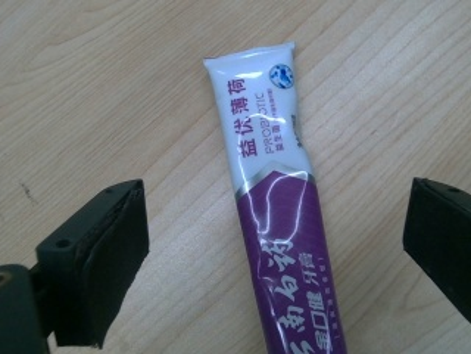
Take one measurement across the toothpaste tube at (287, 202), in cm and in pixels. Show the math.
Physical size ≈ 3.5 cm
Edges: (239, 211), (317, 197)
Apparent size = √((317 − 239)² + (211 − 197)²) = 79 px
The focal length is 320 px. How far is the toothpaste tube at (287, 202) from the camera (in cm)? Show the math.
Distance = focal length × physical size ÷ apparent size = 320 × 3.5 ÷ 79 = 14.2 cm
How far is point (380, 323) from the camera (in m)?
0.14
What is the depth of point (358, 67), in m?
0.16
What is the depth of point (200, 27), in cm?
17.7
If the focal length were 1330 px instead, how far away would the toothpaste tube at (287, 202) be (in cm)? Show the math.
Distance = focal length × physical size ÷ apparent size = 1330 × 3.5 ÷ 79 = 58.9 cm
